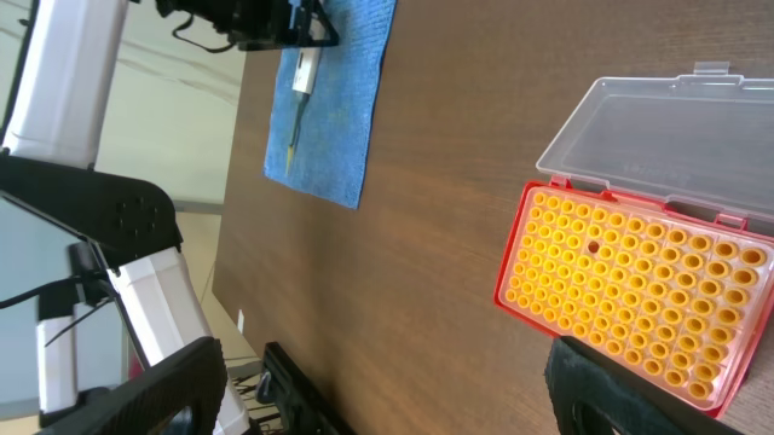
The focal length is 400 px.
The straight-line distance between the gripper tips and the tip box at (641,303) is 6.4in.
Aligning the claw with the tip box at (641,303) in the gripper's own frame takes 5.0in to the right and 2.2in down.
